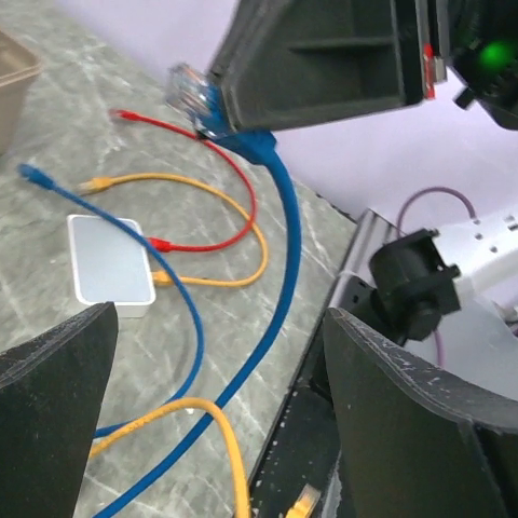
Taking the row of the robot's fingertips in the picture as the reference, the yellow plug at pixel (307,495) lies below it.
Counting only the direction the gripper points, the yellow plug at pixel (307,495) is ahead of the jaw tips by 1.3 centimetres.
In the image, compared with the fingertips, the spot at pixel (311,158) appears higher.
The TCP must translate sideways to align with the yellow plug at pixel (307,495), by 6.4 centimetres right.
